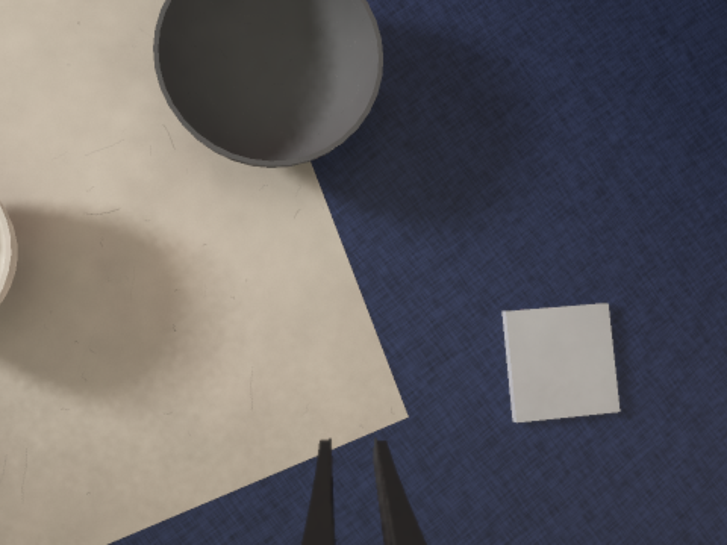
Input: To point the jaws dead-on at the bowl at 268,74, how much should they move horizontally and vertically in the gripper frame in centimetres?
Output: 4.1 left / 6.1 up
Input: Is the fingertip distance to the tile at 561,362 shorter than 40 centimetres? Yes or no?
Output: yes
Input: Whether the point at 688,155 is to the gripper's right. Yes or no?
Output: yes
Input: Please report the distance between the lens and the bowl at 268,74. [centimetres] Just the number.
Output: 38.7
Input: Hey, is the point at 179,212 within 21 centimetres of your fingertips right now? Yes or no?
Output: no
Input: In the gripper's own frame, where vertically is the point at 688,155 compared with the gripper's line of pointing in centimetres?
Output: 0.3 up
